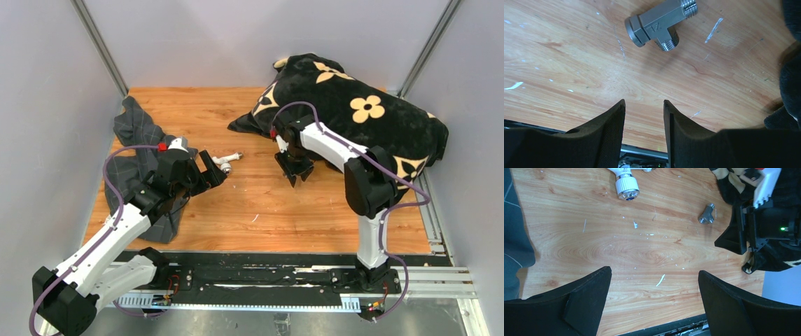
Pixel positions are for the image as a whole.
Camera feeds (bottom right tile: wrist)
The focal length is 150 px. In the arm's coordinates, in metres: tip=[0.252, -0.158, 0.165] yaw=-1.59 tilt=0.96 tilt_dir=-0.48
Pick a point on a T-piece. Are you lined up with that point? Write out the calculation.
T-piece: pixel (706, 215)
Going straight down, the gripper lands at: (609, 259)
Error right in the image ≈ 0.236 m
Error up in the image ≈ 0.106 m
Image right, in the arm's axes = (cos(yaw), sin(yaw)) = (cos(-1.59), sin(-1.59)) = (-0.019, -1.000)
Image up, in the arm's axes = (-sin(yaw), cos(yaw)) = (1.000, -0.019)
Move = error right × image right + error up × image up = 0.236 × (-0.019, -1.000) + 0.106 × (1.000, -0.019) = (0.102, -0.238) m
Goal = tip + move = (0.252, -0.158) + (0.102, -0.238) = (0.354, -0.396) m
Length of the move = √(0.102² + (-0.238)²) = 0.259 m
Lined up (within 0.02 m)? 0.259 ≥ 0.02, so no
